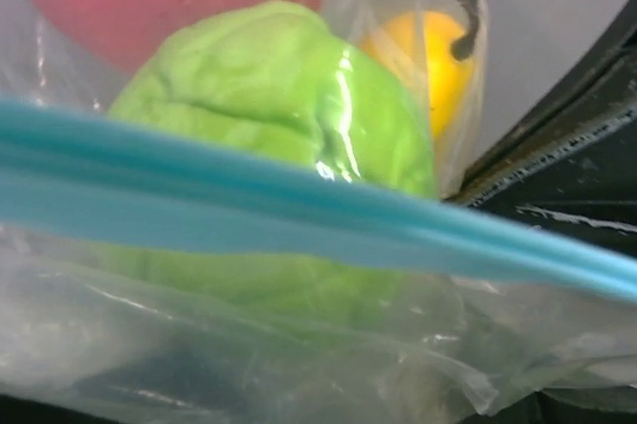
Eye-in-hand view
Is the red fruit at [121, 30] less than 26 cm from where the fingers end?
Yep.
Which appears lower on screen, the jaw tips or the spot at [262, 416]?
The spot at [262, 416].
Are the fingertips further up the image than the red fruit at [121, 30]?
Nope.
